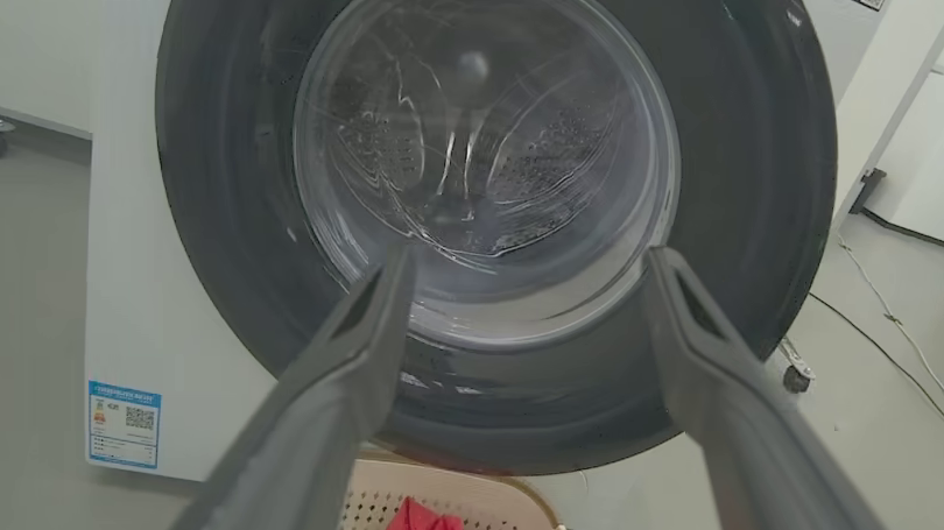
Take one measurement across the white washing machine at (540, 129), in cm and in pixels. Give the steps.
Actual size ≈ 51.5 cm
Edge pixels: (98, 91), (833, 155)
Size in pixels = √((833 - 98)² + (155 - 91)²) = 738 px
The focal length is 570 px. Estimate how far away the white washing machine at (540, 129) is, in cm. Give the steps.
Depth = focal length × actual size / size in pixels = 570 × 51.5 / 738 = 39.8 cm
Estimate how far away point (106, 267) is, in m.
0.47
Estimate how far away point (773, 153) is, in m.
0.35
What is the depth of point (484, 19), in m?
0.43
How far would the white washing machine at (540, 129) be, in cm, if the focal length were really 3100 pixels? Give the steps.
Depth = focal length × actual size / size in pixels = 3100 × 51.5 / 738 = 216.3 cm
